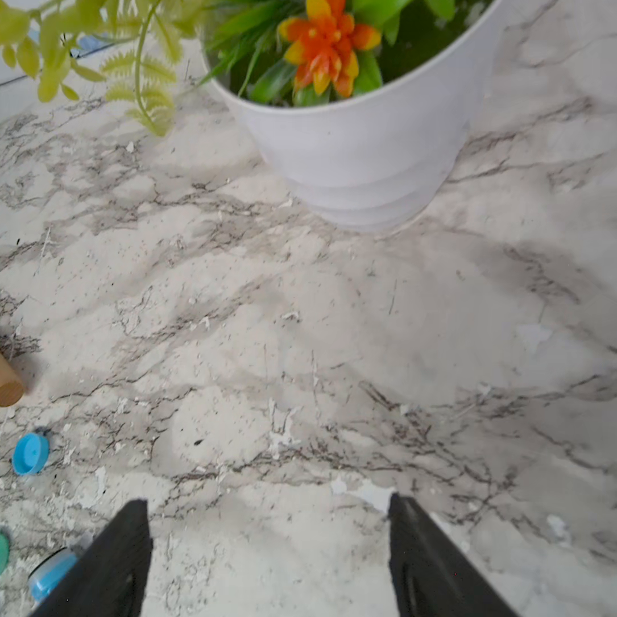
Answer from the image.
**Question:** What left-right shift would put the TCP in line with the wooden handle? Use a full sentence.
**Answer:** Measured left/right from the fingertips, the wooden handle sits 0.188 meters left.

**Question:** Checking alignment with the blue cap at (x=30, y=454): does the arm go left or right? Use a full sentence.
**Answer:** From the hand's current position, the blue cap at (x=30, y=454) is to the left.

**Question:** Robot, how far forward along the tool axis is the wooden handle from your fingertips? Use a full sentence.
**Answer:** The along-axis distance from the fingertips to the wooden handle works out to 0.160 meters.

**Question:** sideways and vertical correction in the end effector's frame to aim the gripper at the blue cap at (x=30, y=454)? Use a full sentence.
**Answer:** The sideways and vertical offset from the gripper's axis to the blue cap at (x=30, y=454) is 0.166 meters left and 0.123 meters down.

